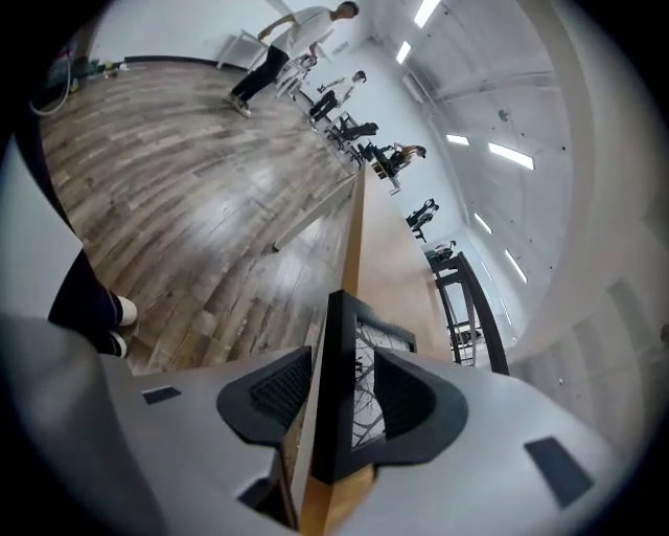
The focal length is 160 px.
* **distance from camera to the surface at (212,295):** 62 centimeters
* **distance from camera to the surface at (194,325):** 52 centimeters
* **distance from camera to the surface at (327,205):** 78 centimeters
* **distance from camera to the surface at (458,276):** 95 centimeters
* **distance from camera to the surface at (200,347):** 50 centimeters
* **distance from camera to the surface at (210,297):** 61 centimeters
